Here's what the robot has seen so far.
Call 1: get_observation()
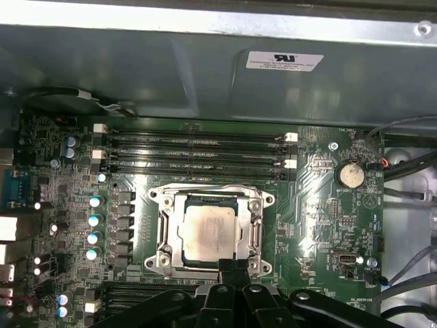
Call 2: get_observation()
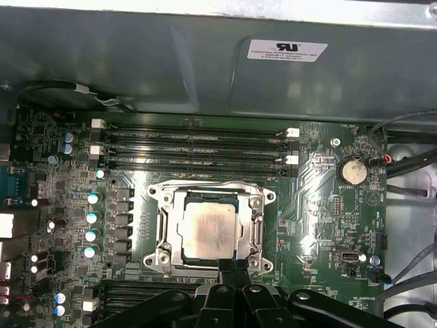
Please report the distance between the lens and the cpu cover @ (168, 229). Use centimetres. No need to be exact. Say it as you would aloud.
Twenty-one centimetres
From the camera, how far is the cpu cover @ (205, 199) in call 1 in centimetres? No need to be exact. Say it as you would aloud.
Twenty-two centimetres
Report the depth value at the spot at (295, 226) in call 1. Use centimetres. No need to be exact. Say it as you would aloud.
Twenty-two centimetres
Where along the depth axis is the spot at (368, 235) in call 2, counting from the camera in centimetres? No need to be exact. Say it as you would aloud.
Twenty-two centimetres
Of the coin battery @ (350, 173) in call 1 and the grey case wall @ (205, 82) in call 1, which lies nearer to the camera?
The grey case wall
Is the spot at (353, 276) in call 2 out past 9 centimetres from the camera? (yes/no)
Yes
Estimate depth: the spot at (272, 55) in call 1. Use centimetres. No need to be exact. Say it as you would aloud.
Eleven centimetres
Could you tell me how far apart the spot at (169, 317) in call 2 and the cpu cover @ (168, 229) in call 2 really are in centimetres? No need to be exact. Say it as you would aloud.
Eleven centimetres
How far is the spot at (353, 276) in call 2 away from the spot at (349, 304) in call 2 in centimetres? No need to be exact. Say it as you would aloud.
Two centimetres
